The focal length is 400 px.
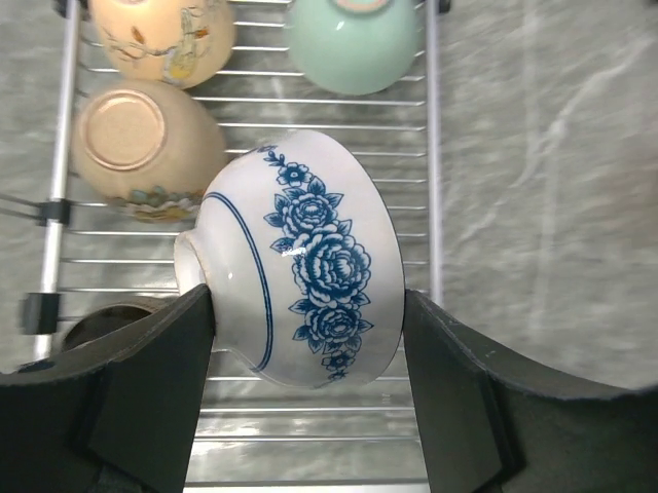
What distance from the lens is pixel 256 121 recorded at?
1.279ft

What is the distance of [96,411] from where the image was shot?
0.237 ft

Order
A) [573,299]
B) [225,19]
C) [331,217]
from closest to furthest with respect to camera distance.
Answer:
[331,217] < [225,19] < [573,299]

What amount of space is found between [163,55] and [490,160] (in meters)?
0.31

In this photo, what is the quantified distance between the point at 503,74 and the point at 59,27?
1.461 feet

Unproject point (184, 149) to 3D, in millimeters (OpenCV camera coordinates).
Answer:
(-103, -72, 288)

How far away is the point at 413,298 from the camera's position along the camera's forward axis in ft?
0.43

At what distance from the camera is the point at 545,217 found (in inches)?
15.50

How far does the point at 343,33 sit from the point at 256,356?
0.872ft

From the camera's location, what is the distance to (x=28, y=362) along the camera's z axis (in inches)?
13.99

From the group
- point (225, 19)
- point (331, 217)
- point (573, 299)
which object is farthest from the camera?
point (573, 299)

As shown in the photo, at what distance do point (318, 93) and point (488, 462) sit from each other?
37.9 cm

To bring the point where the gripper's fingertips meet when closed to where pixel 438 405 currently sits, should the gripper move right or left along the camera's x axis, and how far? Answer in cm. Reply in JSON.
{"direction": "right", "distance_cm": 3.4}

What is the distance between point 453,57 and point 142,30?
29.1cm

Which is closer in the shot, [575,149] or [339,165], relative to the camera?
[339,165]

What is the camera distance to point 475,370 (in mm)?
76

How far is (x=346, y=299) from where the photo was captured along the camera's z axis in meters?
0.13

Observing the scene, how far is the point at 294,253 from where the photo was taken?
0.431 feet

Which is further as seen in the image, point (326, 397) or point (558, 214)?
point (558, 214)

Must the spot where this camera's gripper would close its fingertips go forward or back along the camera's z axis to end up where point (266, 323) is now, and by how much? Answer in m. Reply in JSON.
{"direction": "back", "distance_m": 0.018}

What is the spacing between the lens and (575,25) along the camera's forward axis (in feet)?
1.37

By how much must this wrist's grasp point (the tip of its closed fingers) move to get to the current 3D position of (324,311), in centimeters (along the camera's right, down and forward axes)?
(0.5, 0.3, -1.9)

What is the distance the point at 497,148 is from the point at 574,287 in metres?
0.15

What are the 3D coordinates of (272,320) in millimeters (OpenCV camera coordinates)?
(-18, 23, 130)

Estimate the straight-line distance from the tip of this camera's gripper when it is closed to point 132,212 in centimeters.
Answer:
21.7

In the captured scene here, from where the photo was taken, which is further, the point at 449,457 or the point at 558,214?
the point at 558,214

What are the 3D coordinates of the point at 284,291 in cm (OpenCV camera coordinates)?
(-1.4, 1.4, 13.0)
